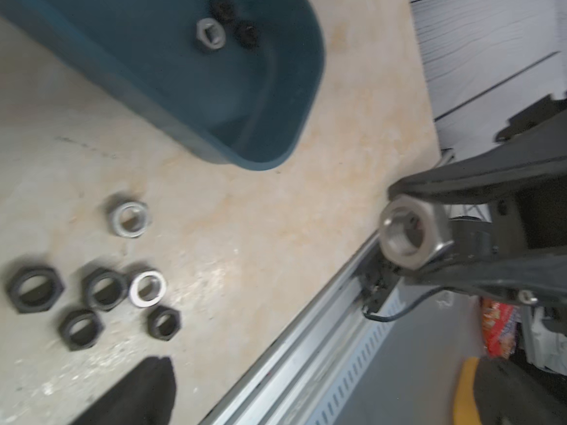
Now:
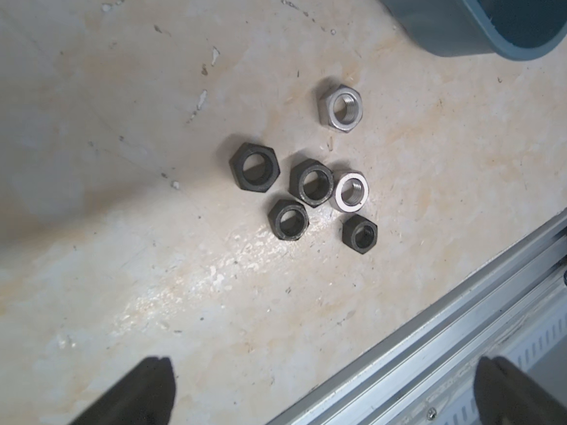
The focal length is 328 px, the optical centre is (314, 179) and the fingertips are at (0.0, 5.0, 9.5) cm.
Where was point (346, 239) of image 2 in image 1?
[151, 331]
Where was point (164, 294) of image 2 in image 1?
out of view
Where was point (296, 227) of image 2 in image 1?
[90, 335]
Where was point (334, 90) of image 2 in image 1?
[119, 205]
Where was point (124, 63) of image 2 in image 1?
out of view
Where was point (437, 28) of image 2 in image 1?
[202, 150]
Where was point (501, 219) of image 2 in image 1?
[301, 276]
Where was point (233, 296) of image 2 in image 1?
out of view
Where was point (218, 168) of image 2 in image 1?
out of view
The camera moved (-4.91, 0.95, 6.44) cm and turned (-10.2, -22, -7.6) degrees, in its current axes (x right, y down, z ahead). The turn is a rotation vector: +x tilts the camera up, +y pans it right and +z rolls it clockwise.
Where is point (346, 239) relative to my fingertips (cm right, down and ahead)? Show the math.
Same point in image 1: (151, 331)
Lens distortion: small
Corrected for the turn = (151, 331) rotated by (10.2, 22, 7.6) degrees = (281, 241)
Disparity in x = 281 - 346 = -65 px
Pixels from centre = 281 - 314 = -33 px
Depth = (focal length · move right - pixels from centre · move ahead) / disparity = (328 · (-4.91) - (-33) · 6.44) / (-65) = (-1610.48 - (-212.52)) / (-65) = -1397.96 / (-65) = 21.5 cm
Right of the camera ≈ 2.1 cm
Down from the camera ≈ 3.6 cm
Offset = (right, down, depth) - fingertips = (2.1, 3.6, 21.5) - (0.0, 5.0, 9.5) = (2.1, -1.4, 12.0) cm
Between the fingers? no
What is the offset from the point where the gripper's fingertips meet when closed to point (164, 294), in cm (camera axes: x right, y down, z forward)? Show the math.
Same point in image 1: out of view, so can't triangulate
Depth by eye ≈ 17.4 cm
Right of the camera ≈ -7.9 cm
Down from the camera ≈ 5.7 cm
Offset = (right, down, depth) - fingertips = (-7.9, 5.7, 17.4) - (0.0, 5.0, 9.5) = (-7.9, 0.7, 7.9) cm
Between the fingers? no
